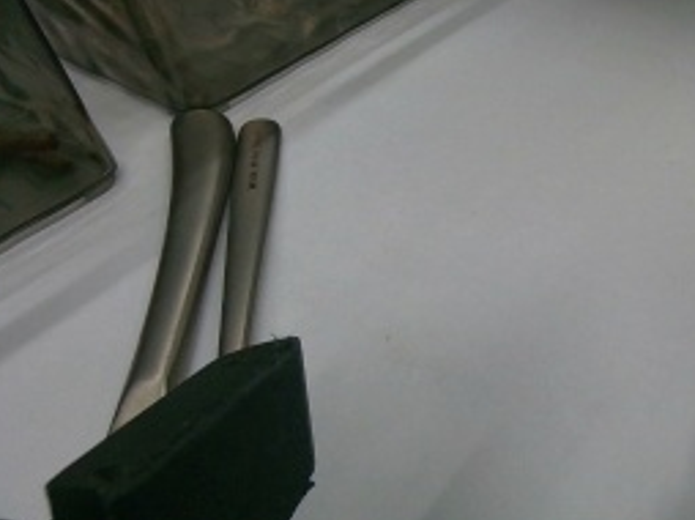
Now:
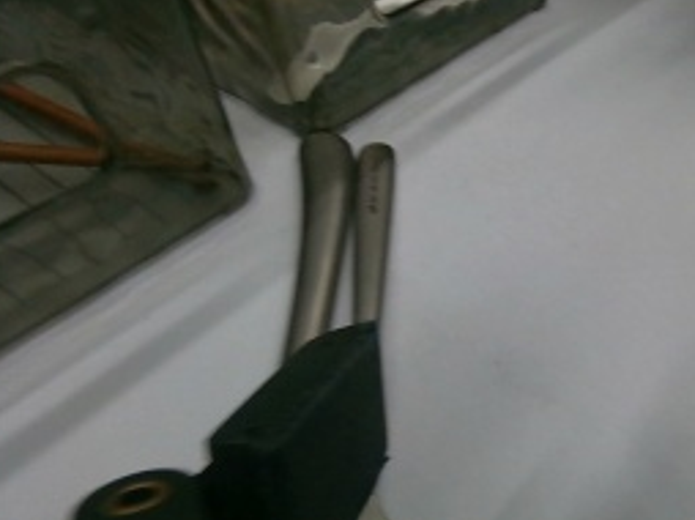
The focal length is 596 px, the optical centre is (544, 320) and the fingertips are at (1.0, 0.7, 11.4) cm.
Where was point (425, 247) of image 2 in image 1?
[311, 223]
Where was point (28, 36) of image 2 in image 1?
out of view
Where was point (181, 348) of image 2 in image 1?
[25, 345]
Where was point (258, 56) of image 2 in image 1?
[115, 26]
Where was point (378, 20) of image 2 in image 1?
out of view
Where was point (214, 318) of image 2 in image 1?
[67, 310]
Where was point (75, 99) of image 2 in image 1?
out of view
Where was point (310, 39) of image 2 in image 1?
[174, 7]
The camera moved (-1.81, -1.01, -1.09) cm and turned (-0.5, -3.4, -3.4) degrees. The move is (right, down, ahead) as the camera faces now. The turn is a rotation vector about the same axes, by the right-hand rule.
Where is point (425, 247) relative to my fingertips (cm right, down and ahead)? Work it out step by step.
In image 1: (311, 223)
Lens distortion: small
Corrected for the turn = (311, 223) rotated by (0.5, 3.4, 3.4) degrees = (357, 207)
Disparity in x = 357 − 425 = -68 px
Pixels from centre = 357 − 544 = -187 px
Depth = (focal length × move right − pixels from centre × move ahead) ÷ disparity = (596 × (-1.81) − (-187) × (-1.09)) ÷ (-68) = (-1078.76 − 203.83) ÷ (-68) = -1282.59 ÷ (-68) = 18.9 cm
Right of the camera = (x − centre x) × depth ÷ focal length = (425 − 544) × 18.9 ÷ 596 = -3.8 cm
Down from the camera = (y − centre y) × depth ÷ focal length = (247 − 320) × 18.9 ÷ 596 = -2.3 cm
From the fingertips = (right, down, depth) − fingertips = (-3.8, -2.3, 18.9) − (1.0, 0.7, 11.4) = (-4.8, -3.0, 7.5) cm
Between the fingers? no
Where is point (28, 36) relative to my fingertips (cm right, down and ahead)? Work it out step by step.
In image 1: out of view, so can't triangulate
Depth by eye ≈ 12.2 cm
Right of the camera = (x − centre x) × depth ÷ focal length = (28 − 544) × 12.2 ÷ 596 = -10.6 cm
Down from the camera = (y − centre y) × depth ÷ focal length = (36 − 320) × 12.2 ÷ 596 = -5.8 cm
From the fingertips = (right, down, depth) − fingertips = (-10.6, -5.8, 12.2) − (1.0, 0.7, 11.4) = (-11.6, -6.5, 0.8) cm
Between the fingers? no
